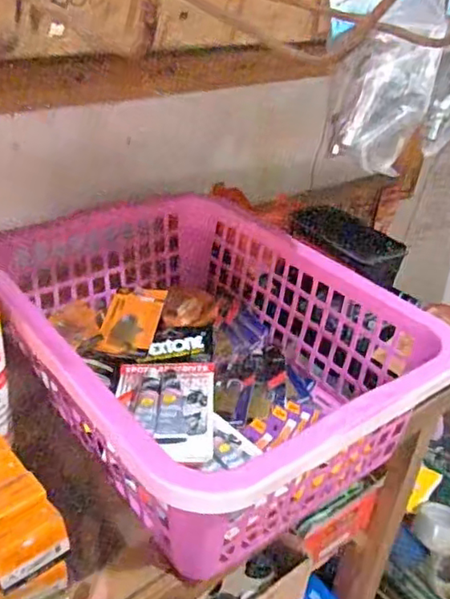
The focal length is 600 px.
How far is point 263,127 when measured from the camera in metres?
0.918

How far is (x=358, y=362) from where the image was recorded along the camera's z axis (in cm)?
61.6

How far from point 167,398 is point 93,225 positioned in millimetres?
245

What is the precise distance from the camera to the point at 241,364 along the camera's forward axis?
667mm

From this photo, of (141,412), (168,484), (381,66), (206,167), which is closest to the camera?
(168,484)

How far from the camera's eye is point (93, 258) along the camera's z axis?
0.700 metres

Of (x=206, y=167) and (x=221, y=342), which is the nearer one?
(x=221, y=342)

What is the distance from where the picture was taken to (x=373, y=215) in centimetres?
112.6

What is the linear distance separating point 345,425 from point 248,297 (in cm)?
33.4

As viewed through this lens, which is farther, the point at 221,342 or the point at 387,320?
the point at 221,342

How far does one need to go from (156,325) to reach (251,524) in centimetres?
25.0

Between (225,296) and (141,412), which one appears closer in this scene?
(141,412)

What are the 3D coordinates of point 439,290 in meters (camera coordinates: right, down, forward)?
(0.585, -0.024, 1.635)

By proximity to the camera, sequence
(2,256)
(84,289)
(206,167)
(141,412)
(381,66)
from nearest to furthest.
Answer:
(381,66) → (141,412) → (2,256) → (84,289) → (206,167)

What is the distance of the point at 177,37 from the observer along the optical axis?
36.3 centimetres

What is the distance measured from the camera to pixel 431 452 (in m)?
1.214

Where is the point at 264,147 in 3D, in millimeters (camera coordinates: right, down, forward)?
(62, -240, 944)

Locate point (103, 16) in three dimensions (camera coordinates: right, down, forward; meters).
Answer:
(-0.066, -0.155, 0.325)

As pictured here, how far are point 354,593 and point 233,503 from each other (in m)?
0.634

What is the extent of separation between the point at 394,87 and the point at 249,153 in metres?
0.491

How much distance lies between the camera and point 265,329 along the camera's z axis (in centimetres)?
71.5

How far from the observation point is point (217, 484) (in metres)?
0.396

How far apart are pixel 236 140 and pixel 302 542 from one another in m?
0.570
